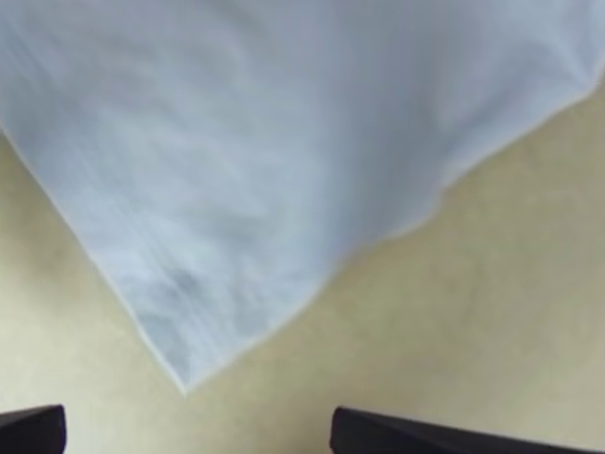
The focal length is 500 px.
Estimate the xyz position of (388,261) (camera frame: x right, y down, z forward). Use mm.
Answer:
(30, 11, 168)

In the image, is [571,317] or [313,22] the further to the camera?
[571,317]

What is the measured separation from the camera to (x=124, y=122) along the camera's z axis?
0.13 metres

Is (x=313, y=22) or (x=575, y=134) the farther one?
(x=575, y=134)

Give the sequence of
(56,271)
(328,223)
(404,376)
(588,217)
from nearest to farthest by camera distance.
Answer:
(56,271)
(328,223)
(404,376)
(588,217)

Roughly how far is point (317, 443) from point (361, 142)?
108 millimetres

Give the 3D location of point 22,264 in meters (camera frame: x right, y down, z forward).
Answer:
(-0.079, 0.009, 0.124)

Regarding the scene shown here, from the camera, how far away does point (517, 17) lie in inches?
7.00

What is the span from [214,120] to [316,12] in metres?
0.05

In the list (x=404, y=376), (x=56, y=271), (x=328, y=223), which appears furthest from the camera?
(x=404, y=376)

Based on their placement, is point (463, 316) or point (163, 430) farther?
point (463, 316)

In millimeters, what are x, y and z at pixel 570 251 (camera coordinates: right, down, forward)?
(126, 7, 206)

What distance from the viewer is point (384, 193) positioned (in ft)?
0.54

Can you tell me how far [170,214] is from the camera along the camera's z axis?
0.14 meters

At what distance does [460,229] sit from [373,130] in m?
0.05

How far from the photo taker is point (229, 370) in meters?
0.15

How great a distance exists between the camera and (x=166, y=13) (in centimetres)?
13.0

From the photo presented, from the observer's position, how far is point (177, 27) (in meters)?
0.13

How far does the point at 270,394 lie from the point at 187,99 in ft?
0.32

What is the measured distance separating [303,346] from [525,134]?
123mm

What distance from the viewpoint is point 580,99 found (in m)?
0.20

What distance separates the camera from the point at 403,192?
166mm

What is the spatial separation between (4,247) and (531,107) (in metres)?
0.20
